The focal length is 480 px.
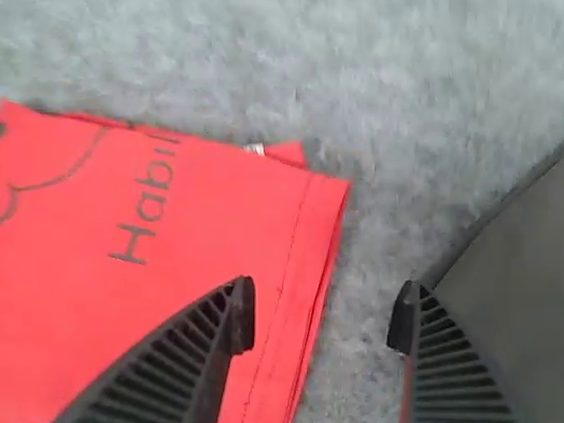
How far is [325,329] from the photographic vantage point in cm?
24.2

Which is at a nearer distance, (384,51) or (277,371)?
(277,371)

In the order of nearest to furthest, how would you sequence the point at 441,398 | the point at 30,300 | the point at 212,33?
the point at 441,398 < the point at 30,300 < the point at 212,33

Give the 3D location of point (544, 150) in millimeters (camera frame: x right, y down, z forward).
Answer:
(146, -34, 269)

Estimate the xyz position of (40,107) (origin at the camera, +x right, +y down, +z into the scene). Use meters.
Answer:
(-0.124, -0.054, 0.254)

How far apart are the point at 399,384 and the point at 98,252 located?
0.159 m

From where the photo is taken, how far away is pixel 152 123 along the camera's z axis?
25.7 centimetres

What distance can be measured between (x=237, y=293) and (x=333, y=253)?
0.110 meters

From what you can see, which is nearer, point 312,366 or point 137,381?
point 137,381

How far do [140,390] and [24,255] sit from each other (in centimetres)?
16.3

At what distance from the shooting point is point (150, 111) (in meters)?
0.258

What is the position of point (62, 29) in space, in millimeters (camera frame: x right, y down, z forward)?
(-117, -97, 263)

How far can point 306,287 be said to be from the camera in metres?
0.229

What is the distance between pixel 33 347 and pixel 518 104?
27.8cm

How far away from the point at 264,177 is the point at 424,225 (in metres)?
0.090

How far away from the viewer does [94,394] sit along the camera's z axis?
8.7cm

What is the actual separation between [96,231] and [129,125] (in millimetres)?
55

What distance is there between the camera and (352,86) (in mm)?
268

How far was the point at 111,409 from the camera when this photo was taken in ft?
0.279

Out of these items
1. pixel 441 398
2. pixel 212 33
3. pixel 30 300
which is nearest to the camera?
pixel 441 398

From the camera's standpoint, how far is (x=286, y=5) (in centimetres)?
27.6

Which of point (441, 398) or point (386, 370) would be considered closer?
point (441, 398)

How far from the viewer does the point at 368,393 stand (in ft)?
0.779
